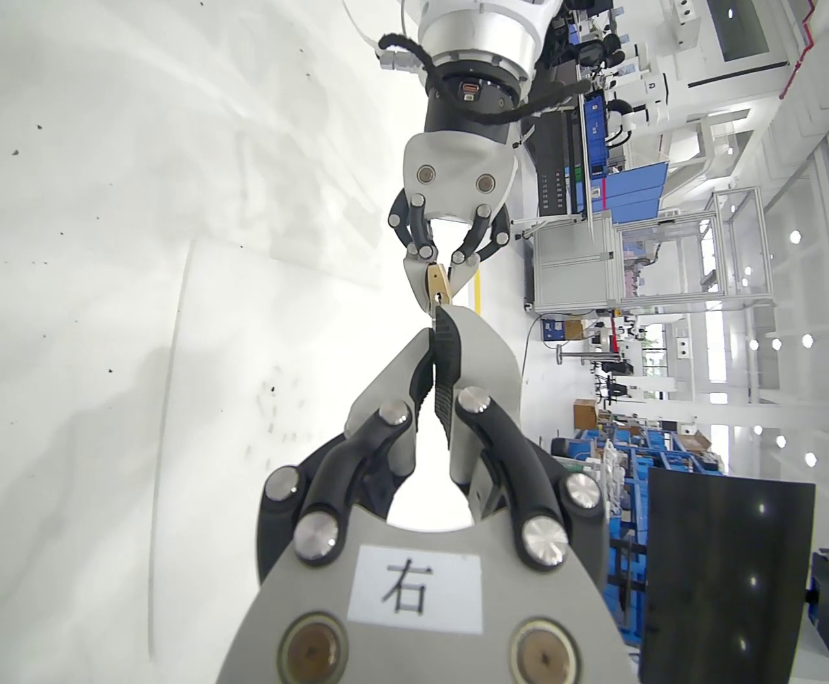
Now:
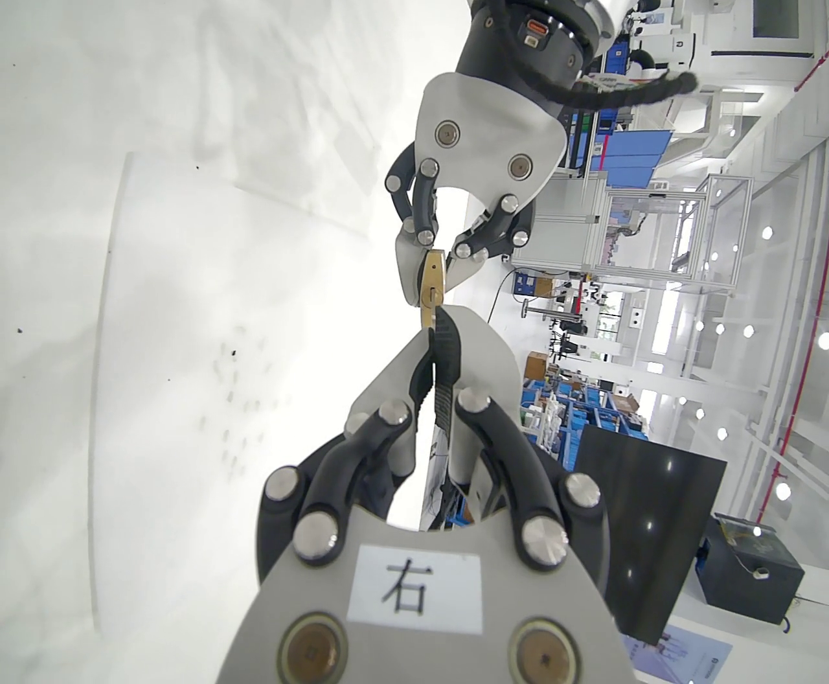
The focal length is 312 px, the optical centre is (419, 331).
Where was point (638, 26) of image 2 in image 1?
[612, 80]
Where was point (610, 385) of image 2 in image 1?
[673, 425]
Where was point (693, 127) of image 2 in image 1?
[689, 155]
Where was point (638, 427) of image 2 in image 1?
[714, 466]
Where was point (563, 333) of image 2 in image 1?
[608, 375]
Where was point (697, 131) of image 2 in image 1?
[693, 157]
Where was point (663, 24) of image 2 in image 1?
[635, 73]
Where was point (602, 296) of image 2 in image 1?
[640, 331]
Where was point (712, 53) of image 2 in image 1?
[689, 85]
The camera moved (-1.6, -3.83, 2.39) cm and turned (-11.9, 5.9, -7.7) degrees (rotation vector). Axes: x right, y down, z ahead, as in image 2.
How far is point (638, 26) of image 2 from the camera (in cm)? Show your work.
Same point in image 1: (612, 80)
Lens distortion: too large to triangulate
Depth by eye ≈ 308.3 cm
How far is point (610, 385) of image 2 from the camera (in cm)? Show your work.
Same point in image 1: (673, 425)
Lens distortion: small
With the camera's turn undone = (673, 425) rotated by (11.9, -5.9, 7.7) degrees = (605, 381)
Disparity in x = 605 - 610 = -5 px, too small to triangulate
Depth by eye ≈ 591.1 cm
